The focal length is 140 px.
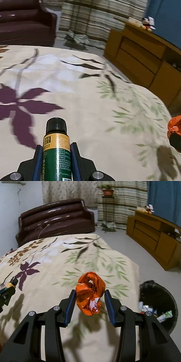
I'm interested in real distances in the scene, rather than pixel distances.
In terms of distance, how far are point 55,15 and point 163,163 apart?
2.12m

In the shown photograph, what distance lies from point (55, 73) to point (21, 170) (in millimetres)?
230

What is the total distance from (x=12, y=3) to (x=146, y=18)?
1960 mm

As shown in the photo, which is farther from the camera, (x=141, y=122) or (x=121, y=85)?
(x=121, y=85)

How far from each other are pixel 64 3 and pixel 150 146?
8.726ft

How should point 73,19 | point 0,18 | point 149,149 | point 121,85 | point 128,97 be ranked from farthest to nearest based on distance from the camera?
point 73,19
point 0,18
point 121,85
point 128,97
point 149,149

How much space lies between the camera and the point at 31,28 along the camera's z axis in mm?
1648

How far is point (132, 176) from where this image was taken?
15.6 centimetres

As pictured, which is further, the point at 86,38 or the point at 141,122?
the point at 86,38

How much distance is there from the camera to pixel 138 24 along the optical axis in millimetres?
1703

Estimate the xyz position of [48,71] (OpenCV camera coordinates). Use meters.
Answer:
(-0.086, -0.042, 0.285)

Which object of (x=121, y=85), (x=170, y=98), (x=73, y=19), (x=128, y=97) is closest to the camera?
(x=128, y=97)

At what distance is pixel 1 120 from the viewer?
15.9 cm

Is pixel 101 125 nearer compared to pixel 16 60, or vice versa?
pixel 101 125

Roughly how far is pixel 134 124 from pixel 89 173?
179 millimetres

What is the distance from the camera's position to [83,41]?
220.7 centimetres

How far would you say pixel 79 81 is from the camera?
28.9 centimetres

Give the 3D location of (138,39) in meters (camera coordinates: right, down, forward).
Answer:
(0.605, -0.624, 1.584)

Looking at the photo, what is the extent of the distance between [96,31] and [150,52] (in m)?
1.18

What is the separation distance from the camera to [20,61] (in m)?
0.32

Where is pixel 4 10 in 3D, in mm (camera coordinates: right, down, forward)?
(-1211, -1346, 1682)

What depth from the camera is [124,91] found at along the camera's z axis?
316 millimetres

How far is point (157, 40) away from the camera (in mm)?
1349
